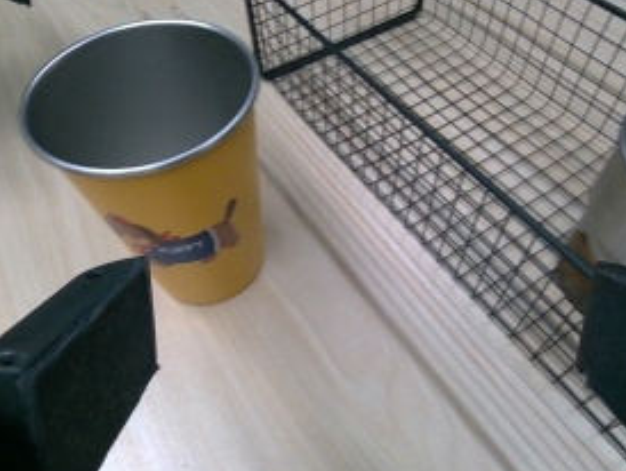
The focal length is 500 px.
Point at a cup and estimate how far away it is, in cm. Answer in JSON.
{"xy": [138, 101], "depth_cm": 22.4}
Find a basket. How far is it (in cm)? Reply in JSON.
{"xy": [464, 76], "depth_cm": 34.6}
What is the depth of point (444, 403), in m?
0.220
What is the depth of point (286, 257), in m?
0.269
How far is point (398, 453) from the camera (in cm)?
20.9
